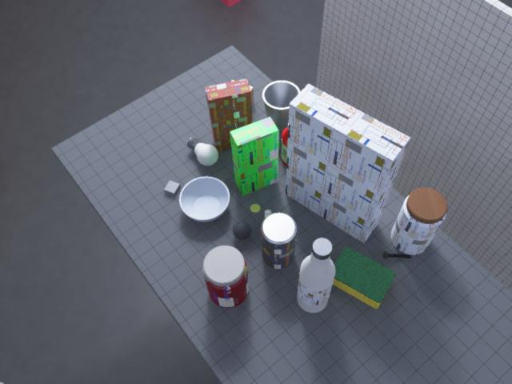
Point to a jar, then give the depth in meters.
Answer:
(226,276), 0.874 meters

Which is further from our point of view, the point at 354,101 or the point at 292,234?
the point at 354,101

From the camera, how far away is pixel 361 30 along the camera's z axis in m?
1.446

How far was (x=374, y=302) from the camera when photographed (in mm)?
940

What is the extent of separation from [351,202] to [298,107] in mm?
221

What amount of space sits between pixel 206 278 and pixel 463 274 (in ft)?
1.671

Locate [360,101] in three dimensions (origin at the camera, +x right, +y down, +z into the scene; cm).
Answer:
(34.2, -29.7, 164.6)

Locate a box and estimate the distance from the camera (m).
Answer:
(341, 161), 0.874 m

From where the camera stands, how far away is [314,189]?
100.4cm

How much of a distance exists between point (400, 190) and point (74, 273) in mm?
1284

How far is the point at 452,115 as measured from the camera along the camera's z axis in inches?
52.91

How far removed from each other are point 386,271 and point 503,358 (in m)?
0.253

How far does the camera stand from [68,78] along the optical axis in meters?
2.546

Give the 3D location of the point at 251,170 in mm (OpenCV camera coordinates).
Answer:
(-9, -45, 1035)

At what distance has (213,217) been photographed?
3.382 feet

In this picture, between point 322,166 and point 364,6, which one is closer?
point 322,166

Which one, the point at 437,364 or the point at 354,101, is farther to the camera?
the point at 354,101

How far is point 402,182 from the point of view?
5.610 feet

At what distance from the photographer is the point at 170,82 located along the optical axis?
1288mm
